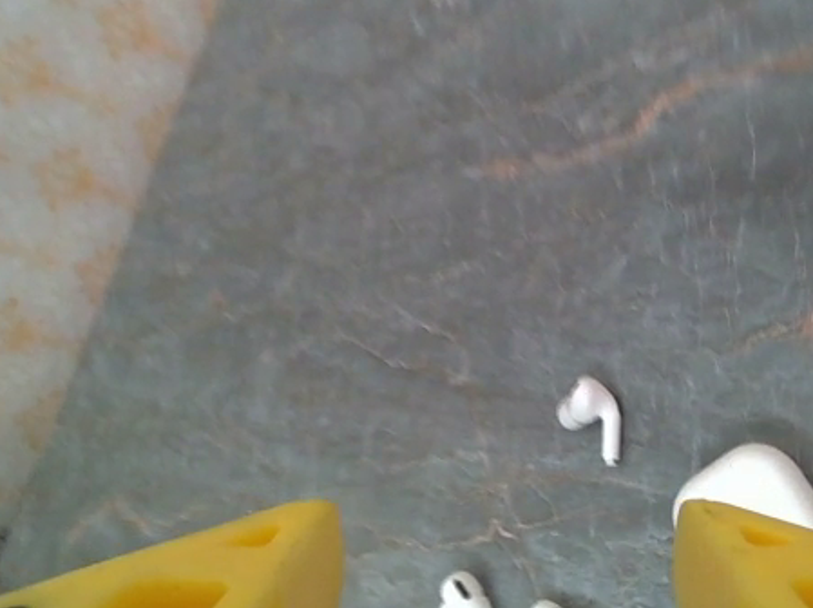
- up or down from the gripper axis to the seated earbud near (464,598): down
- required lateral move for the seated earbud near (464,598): left
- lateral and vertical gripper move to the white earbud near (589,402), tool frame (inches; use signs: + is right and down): (+1.2, +3.6)
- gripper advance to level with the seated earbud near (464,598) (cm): 12.1
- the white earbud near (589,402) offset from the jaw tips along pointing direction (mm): 149
